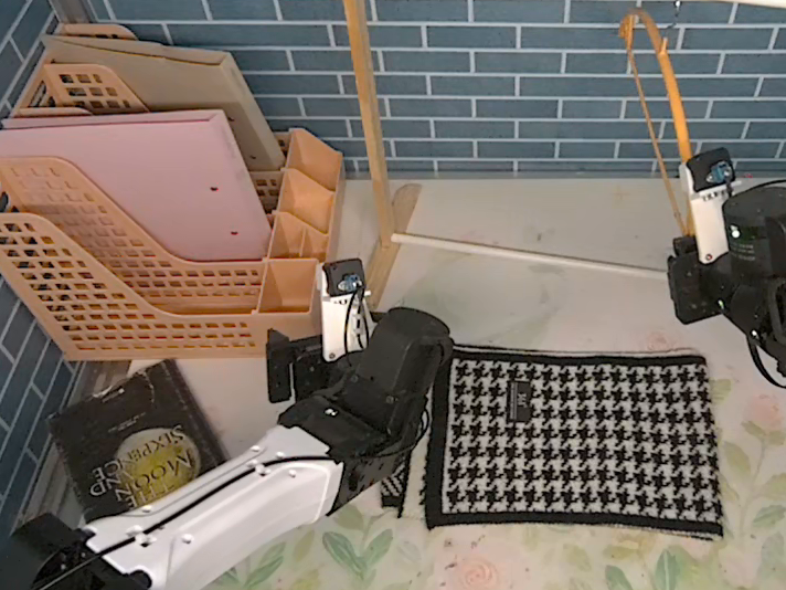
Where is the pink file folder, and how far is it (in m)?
(177, 185), 0.929 m
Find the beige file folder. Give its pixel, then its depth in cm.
(171, 78), 96.6 cm
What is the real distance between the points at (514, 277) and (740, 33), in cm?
44.3
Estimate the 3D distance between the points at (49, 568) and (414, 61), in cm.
80.2
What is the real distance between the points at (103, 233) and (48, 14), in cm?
28.8
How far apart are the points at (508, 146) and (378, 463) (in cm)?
68.5
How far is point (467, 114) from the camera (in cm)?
118.6
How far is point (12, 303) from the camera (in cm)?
92.6
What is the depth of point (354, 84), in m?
0.92
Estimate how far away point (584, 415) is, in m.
0.96
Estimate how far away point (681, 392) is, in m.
0.97
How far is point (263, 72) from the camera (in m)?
1.12
